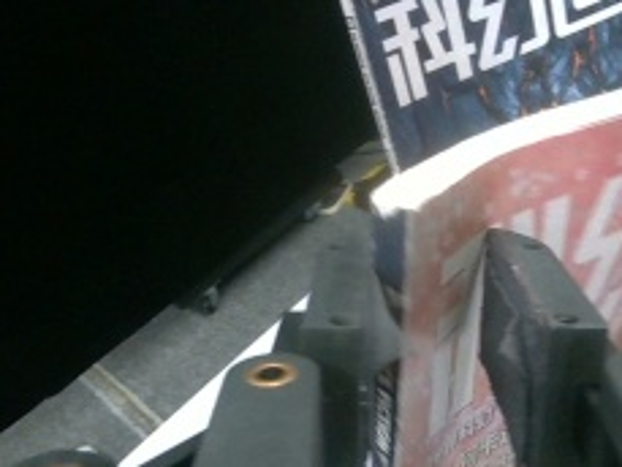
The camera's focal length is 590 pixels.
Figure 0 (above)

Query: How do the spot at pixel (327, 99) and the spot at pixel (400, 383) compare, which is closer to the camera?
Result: the spot at pixel (400, 383)
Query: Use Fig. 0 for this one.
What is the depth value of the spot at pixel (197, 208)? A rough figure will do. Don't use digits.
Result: one hundred thirty-eight centimetres
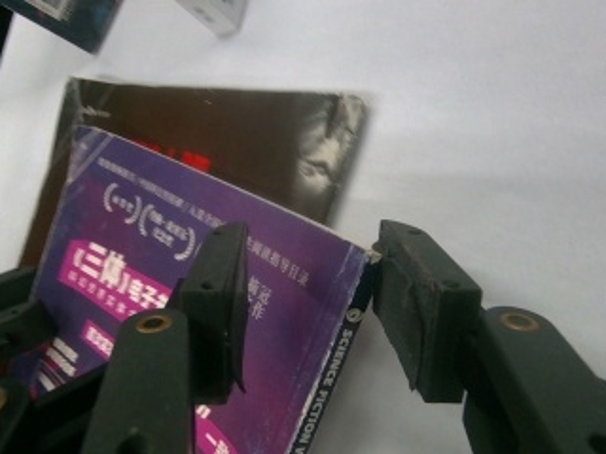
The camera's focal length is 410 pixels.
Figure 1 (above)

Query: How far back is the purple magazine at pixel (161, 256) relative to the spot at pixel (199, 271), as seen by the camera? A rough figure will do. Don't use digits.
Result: nine centimetres
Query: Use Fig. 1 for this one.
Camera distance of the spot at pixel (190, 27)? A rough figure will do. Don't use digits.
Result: twenty-one centimetres
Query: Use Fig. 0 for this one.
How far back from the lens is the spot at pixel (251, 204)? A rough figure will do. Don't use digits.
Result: one hundred forty-nine centimetres
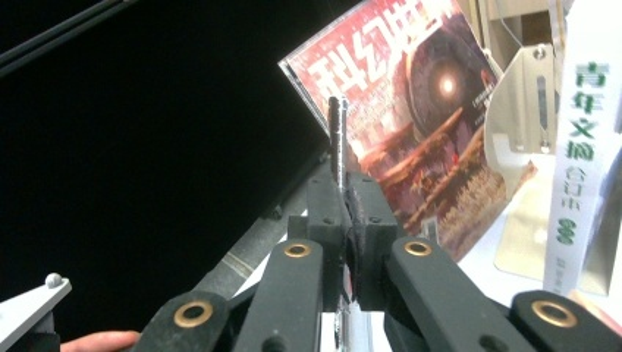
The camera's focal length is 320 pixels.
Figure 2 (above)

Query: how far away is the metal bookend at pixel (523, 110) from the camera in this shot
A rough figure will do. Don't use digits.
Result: thirty-three centimetres
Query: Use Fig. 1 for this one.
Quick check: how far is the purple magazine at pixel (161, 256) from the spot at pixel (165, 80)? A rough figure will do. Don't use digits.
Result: ten centimetres
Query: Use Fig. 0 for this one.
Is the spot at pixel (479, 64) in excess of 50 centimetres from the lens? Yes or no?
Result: no
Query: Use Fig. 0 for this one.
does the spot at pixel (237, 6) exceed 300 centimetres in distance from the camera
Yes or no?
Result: no
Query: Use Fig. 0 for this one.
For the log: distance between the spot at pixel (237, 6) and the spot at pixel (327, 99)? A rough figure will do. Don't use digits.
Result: thirty-five centimetres
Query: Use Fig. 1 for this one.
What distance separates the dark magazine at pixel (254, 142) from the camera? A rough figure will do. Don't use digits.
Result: sixteen centimetres
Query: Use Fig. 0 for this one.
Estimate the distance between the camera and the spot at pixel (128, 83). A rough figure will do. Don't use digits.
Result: one hundred sixteen centimetres
